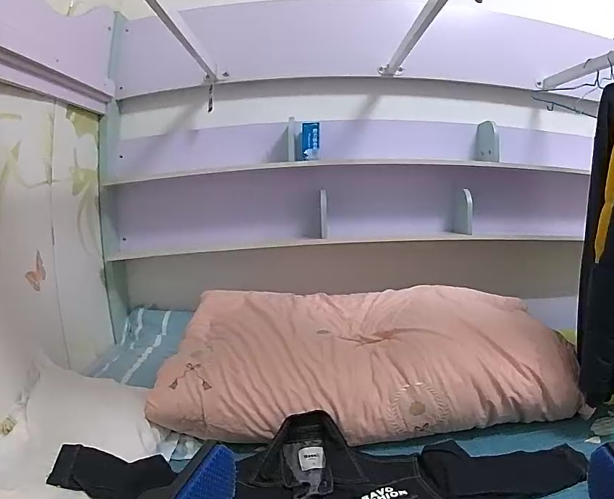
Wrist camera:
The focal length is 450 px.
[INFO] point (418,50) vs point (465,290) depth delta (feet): 0.8
